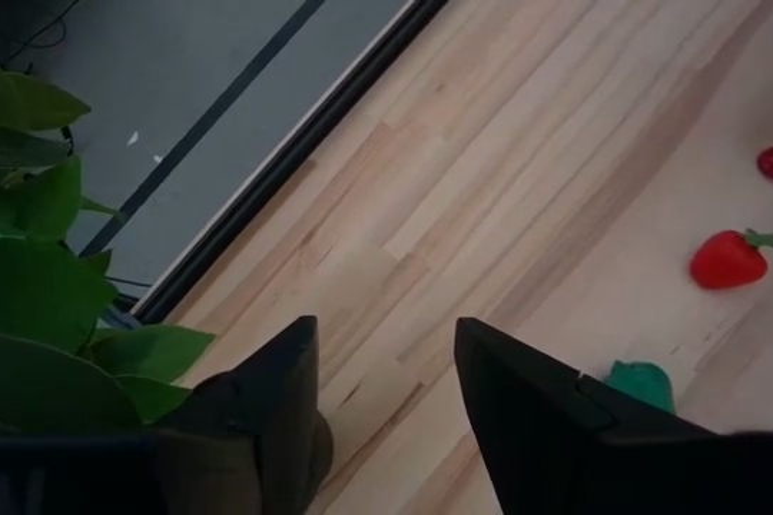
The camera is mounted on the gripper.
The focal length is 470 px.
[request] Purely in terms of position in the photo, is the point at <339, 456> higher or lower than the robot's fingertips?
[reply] lower
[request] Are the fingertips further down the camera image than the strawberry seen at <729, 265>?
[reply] yes
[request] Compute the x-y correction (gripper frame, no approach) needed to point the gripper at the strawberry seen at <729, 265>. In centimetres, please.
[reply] 26.5 right / 6.0 down
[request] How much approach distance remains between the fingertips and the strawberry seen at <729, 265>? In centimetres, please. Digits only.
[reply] 21.3
